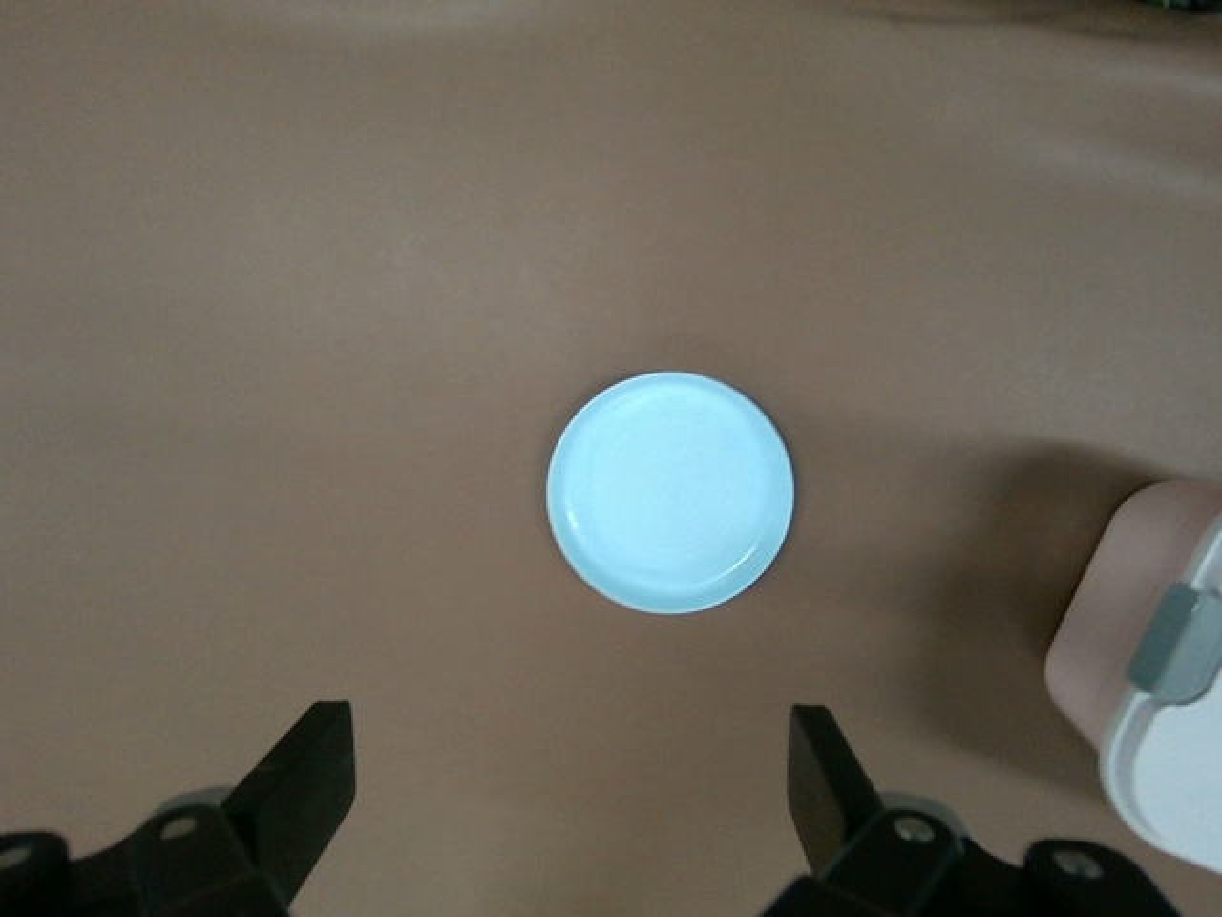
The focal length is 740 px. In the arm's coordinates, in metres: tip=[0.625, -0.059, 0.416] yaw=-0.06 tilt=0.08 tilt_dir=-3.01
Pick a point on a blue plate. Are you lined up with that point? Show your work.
Blue plate: at (673, 472)
Going straight down, the gripper lands at: (647, 491)
Offset right in the image ~ 0.020 m
Offset up in the image ~ 0.014 m
Image right, in the arm's axes = (cos(yaw), sin(yaw)) = (cos(-0.06), sin(-0.06)) = (0.998, -0.060)
Image up, in the arm's axes = (-sin(yaw), cos(yaw)) = (0.060, 0.998)
Move = offset right * image right + offset up * image up = 0.020 * (0.998, -0.060) + 0.014 * (0.060, 0.998) = (0.021, 0.013) m
New position = tip + move = (0.625, -0.059) + (0.021, 0.013) = (0.646, -0.046) m
Length of the move = sqrt(0.021**2 + 0.013**2) = 0.025 m
Lined up (within 0.02 m)? 0.025 >= 0.02, so no
